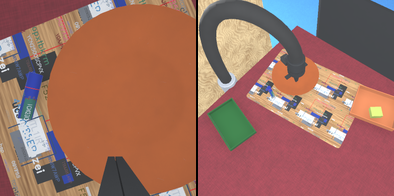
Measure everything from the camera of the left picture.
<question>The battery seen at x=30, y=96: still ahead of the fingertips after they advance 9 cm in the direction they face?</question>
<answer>No.</answer>
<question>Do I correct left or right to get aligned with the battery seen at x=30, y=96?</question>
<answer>Left.</answer>
